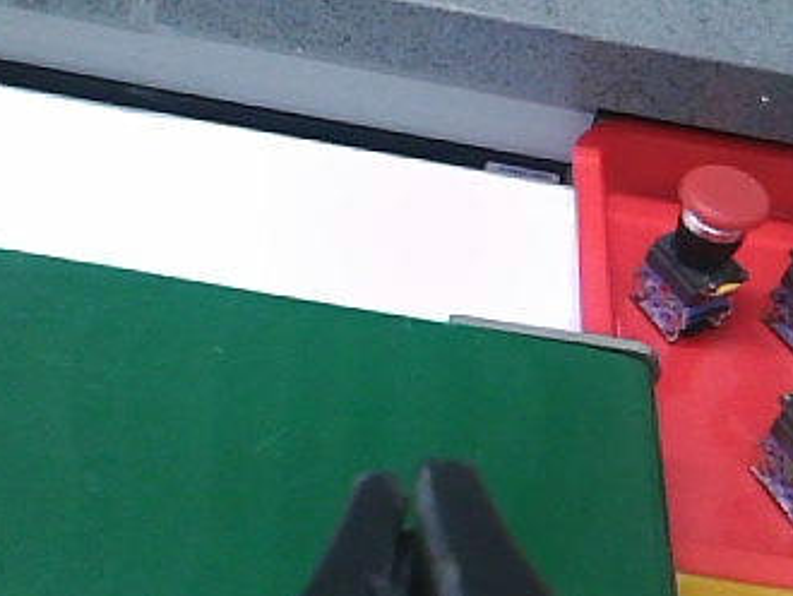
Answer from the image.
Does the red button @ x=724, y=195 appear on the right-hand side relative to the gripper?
Yes
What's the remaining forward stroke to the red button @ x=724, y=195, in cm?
The red button @ x=724, y=195 is 36.9 centimeters ahead.
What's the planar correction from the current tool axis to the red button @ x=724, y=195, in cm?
Move the gripper 12.7 centimeters right and 8.5 centimeters down.
